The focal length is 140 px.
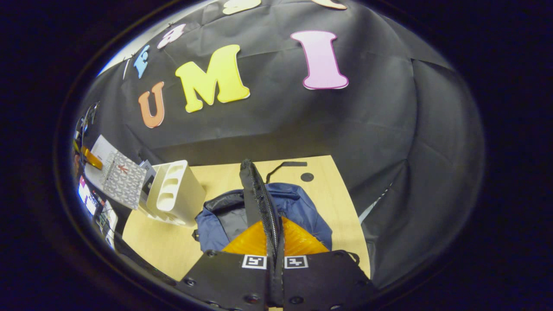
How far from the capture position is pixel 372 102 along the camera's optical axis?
410 millimetres

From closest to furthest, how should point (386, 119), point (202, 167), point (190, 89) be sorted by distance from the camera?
point (386, 119) < point (190, 89) < point (202, 167)

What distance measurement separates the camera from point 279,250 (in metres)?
0.084

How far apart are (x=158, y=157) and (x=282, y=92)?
3.259 feet

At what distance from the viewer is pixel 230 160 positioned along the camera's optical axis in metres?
0.749

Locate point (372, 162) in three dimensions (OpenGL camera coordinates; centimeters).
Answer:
(48.9, 3.6, -58.8)

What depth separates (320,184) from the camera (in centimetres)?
53.8

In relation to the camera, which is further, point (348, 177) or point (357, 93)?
point (348, 177)

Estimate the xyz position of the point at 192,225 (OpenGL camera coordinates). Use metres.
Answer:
(-0.310, -0.245, -0.436)

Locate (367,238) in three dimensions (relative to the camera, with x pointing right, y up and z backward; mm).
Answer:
(692, -583, -754)

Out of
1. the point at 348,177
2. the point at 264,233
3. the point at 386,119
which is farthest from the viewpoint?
the point at 348,177

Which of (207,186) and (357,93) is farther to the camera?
(207,186)

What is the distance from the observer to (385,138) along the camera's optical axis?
49.0 cm

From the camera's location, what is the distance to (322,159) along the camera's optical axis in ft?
2.192

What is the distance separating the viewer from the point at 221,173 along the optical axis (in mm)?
704

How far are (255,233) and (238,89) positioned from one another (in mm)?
580

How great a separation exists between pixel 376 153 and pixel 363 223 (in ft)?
2.161

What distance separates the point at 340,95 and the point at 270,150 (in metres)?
0.423

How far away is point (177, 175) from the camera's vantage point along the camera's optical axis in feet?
1.535

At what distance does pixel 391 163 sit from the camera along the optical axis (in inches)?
21.72

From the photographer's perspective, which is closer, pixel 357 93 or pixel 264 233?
pixel 264 233

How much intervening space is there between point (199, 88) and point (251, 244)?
0.703 m

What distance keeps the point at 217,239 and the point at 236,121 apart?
0.530 meters
